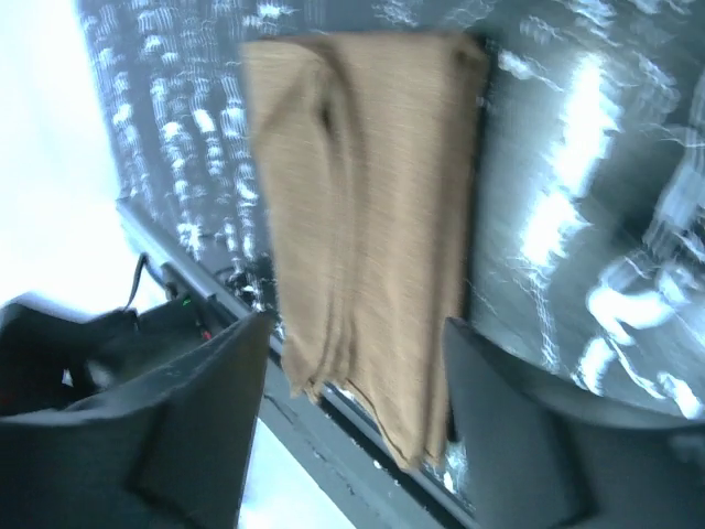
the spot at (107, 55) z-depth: 50 centimetres
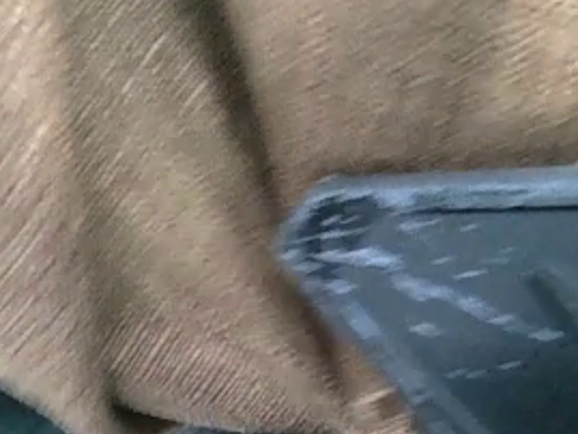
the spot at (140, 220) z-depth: 12 centimetres
